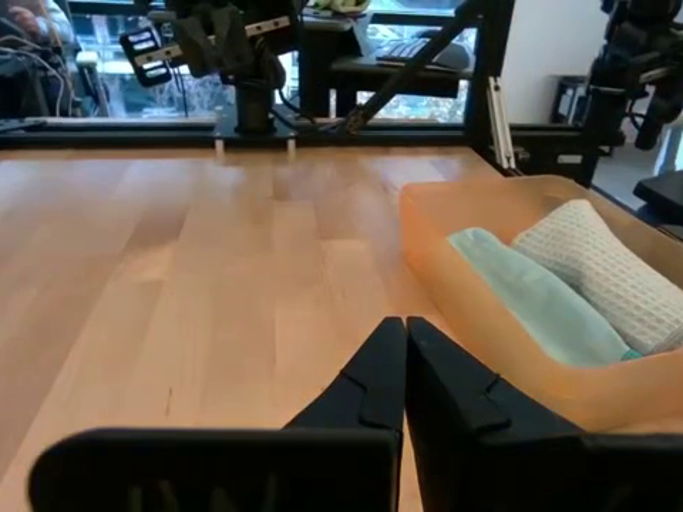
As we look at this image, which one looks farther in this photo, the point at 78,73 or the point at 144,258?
the point at 78,73

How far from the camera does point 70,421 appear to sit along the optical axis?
0.906 feet

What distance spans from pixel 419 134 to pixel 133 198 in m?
0.47

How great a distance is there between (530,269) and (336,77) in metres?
0.91

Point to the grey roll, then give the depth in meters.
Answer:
(616,278), 0.327 meters

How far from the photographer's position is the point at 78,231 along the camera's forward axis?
482 mm

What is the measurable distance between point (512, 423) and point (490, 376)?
0.01 metres

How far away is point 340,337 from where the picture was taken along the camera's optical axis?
1.141ft

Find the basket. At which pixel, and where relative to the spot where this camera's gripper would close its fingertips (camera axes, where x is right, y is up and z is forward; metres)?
(616, 391), offset (0.142, -0.057, 0.144)

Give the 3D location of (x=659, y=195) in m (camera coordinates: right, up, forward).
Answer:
(0.996, 0.189, 1.388)

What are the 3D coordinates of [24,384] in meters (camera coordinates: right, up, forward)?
(-0.203, -0.083, 0.301)

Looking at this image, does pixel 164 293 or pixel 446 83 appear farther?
pixel 446 83

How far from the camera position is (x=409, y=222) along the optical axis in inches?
17.00

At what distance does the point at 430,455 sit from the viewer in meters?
0.08

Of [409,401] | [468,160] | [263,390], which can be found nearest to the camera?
[409,401]

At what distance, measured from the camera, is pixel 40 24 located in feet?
6.69

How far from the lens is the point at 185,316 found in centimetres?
36.6

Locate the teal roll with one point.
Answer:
(538,307)

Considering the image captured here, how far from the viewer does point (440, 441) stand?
0.236ft

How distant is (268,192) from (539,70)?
3.98 m
